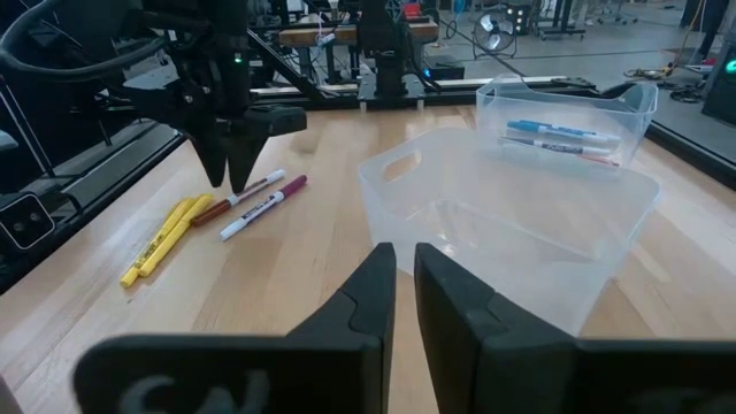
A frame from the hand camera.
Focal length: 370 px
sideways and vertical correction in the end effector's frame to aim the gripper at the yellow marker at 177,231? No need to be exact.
left by 8 inches, down by 4 inches
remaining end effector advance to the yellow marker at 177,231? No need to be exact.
about 10 inches
